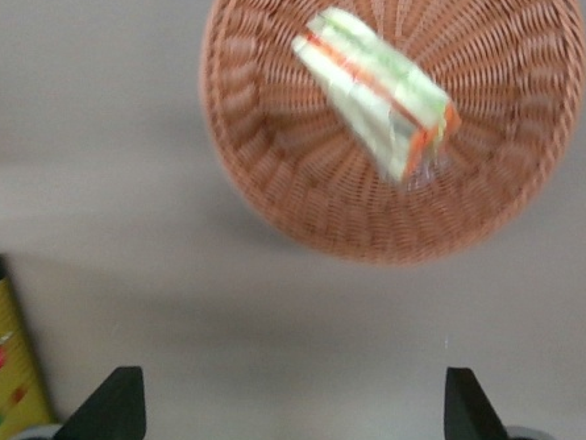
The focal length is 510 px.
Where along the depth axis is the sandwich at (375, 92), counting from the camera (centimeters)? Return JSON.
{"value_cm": 33.9}
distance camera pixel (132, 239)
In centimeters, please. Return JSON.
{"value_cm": 51.7}
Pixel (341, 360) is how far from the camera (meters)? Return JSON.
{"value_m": 0.547}
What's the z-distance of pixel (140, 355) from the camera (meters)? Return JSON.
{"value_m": 0.570}
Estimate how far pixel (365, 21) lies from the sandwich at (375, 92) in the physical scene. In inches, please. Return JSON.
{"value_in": 4.1}
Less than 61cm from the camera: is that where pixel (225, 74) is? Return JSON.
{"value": true}
